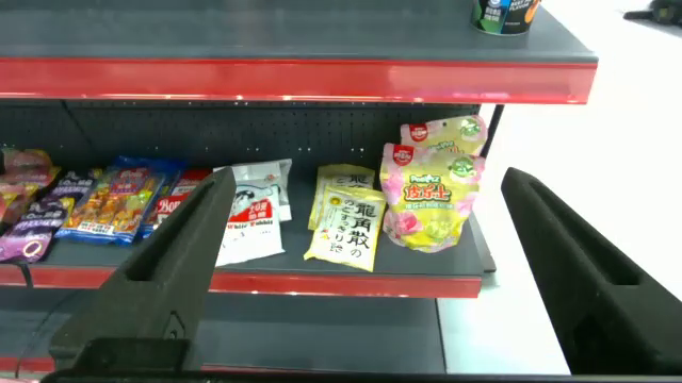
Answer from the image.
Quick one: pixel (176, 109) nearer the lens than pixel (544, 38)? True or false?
false
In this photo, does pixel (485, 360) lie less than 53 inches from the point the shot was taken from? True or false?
true
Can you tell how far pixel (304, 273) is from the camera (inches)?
25.4
